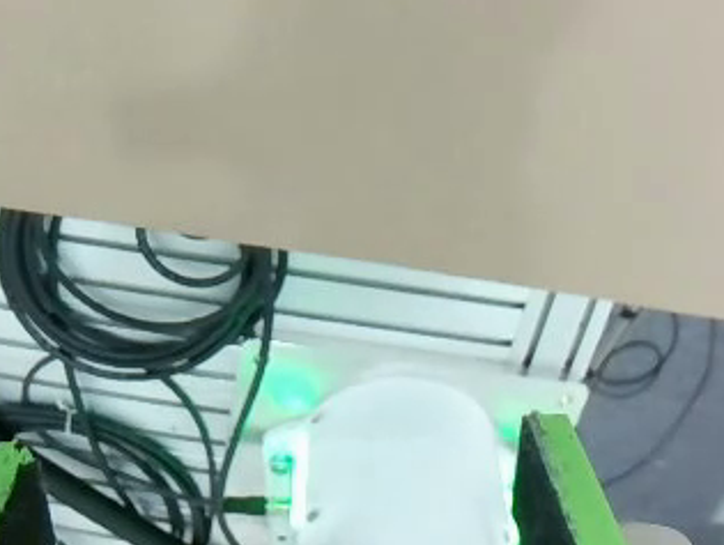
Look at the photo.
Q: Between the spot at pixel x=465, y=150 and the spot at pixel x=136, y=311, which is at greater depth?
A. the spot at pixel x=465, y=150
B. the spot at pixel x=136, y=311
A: B
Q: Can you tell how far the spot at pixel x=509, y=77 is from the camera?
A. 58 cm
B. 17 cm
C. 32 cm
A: C
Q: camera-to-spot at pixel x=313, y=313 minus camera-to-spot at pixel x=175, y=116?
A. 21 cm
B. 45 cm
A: A
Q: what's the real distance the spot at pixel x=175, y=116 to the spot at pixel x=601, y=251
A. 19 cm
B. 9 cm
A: A
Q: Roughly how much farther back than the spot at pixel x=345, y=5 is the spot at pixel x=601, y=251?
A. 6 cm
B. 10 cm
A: A
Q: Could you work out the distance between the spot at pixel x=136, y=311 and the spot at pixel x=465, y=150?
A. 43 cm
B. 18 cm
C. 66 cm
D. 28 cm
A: D
